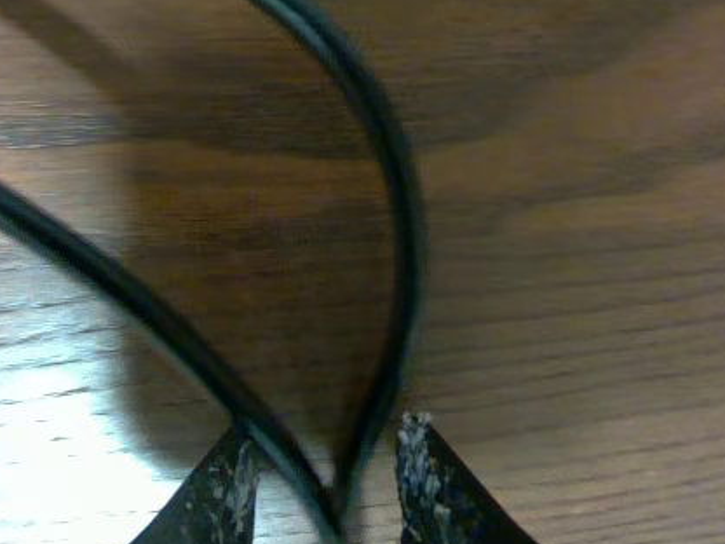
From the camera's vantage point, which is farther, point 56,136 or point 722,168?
point 722,168

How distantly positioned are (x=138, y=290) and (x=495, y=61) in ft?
0.215

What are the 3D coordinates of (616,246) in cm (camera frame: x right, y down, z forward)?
(4.3, -0.4, 10.1)

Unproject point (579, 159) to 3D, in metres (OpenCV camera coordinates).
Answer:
(0.035, -0.018, 0.096)

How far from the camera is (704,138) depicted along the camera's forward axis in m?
0.099

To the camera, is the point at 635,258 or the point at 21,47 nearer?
the point at 21,47

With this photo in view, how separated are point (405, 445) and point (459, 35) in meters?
0.063

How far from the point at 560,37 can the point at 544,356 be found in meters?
0.053

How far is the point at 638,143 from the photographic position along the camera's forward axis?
0.097 metres

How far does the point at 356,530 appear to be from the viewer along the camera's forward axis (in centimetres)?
10.5

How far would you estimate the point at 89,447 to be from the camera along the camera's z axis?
0.090 metres

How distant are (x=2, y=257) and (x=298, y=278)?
4.5 centimetres

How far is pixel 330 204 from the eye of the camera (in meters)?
0.089

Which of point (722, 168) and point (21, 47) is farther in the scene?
point (722, 168)

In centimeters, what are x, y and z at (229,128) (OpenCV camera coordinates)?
(-2.0, -2.1, 8.3)

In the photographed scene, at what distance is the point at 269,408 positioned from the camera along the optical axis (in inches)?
3.75

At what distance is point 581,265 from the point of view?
10.0cm

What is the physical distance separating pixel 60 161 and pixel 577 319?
0.089 meters

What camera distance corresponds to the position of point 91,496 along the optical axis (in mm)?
93

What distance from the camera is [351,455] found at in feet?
0.330

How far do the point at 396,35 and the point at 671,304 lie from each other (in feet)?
0.224
